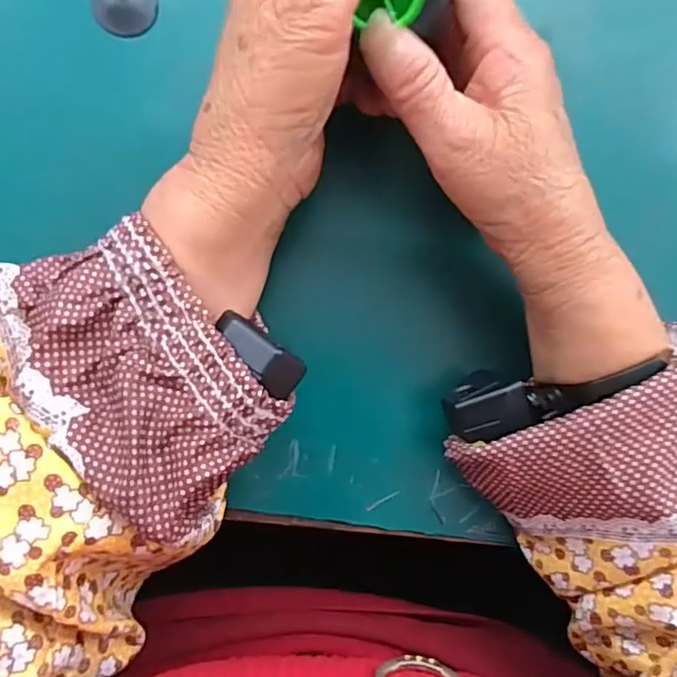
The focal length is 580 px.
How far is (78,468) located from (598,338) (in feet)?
0.618

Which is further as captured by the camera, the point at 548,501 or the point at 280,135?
the point at 548,501

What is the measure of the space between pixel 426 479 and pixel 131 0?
261mm

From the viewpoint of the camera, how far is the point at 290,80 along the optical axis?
0.196m

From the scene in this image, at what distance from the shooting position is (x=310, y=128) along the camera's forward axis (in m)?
0.213

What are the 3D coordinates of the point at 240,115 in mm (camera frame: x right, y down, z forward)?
(-33, -76, 201)

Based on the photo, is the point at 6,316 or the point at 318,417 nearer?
the point at 6,316

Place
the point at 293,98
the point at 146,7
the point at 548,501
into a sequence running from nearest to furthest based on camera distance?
1. the point at 293,98
2. the point at 548,501
3. the point at 146,7

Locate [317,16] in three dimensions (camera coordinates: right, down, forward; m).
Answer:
(-0.006, -0.105, 0.192)

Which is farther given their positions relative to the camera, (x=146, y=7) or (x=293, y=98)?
(x=146, y=7)

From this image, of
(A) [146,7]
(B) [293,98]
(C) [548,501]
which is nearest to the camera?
(B) [293,98]

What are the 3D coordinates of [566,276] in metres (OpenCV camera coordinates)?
(0.085, -0.023, 0.214)

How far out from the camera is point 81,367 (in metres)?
0.199

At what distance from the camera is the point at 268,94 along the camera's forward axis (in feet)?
0.644

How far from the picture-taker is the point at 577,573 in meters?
0.237

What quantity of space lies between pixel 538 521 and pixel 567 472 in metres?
0.034

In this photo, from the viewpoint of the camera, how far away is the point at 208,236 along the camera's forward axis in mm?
209

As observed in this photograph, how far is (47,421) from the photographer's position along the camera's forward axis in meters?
0.193

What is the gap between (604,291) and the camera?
0.212 metres

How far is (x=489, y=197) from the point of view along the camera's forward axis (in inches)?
8.23

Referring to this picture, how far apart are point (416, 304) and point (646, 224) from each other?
18.4 centimetres

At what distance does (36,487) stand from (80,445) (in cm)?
1.7

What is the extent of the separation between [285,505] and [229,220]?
0.437 feet
